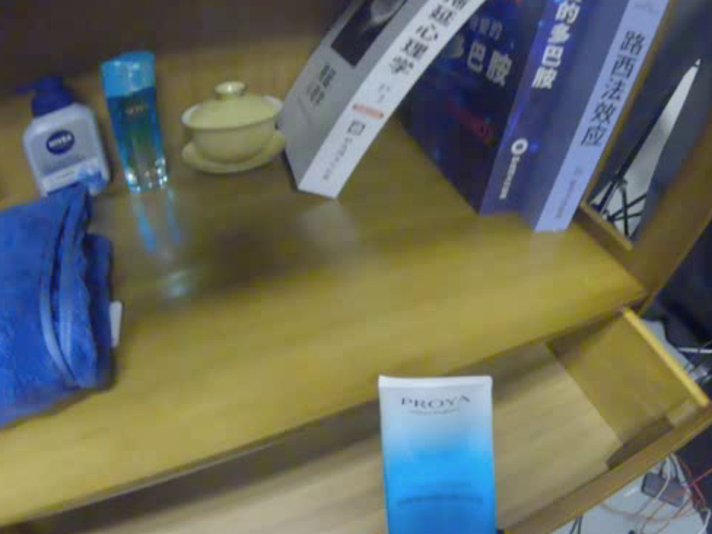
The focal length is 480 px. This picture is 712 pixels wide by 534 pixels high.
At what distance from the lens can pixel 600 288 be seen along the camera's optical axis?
31.4 centimetres

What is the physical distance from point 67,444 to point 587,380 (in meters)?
0.395

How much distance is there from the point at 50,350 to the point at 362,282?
0.631 feet

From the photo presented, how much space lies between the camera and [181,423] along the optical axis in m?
0.221

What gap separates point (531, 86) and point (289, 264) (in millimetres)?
210

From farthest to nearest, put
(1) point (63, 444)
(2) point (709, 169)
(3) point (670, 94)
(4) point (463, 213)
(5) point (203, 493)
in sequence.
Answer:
(3) point (670, 94), (4) point (463, 213), (5) point (203, 493), (2) point (709, 169), (1) point (63, 444)

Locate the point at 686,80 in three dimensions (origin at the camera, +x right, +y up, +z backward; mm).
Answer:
(726, 569, -862)

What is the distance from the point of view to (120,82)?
0.302 metres

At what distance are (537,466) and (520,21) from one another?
1.254ft

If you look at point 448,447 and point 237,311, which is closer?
point 448,447

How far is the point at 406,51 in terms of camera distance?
0.297 m

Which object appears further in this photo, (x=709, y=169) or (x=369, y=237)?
(x=369, y=237)

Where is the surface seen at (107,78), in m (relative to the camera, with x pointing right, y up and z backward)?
(-0.194, 0.175, -0.299)

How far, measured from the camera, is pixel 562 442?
0.341 meters

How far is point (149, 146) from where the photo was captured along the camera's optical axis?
36.6 cm

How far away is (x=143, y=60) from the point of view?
301 mm

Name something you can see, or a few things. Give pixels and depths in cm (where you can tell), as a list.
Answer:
- pulled-out wooden drawer (261,514): 29.9 cm
- blue-and-white cosmetic tube (438,501): 12.8 cm
- saucer (254,162): 39.6 cm
- small blue-capped white bottle (64,142)
- clear blue bottle (136,120)

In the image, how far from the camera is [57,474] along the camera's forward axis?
0.193 m
